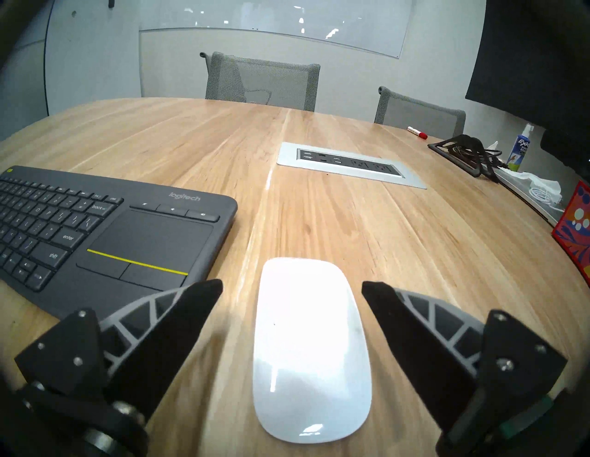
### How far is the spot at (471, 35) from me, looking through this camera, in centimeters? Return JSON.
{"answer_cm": 175.0}

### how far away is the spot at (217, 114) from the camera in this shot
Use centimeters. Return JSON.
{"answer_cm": 57.6}

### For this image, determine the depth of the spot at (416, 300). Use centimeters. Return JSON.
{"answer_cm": 8.2}

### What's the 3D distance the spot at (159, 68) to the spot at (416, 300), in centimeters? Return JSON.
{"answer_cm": 312.7}

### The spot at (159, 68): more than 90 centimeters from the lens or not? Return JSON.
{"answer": true}

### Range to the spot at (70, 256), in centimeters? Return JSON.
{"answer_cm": 12.2}

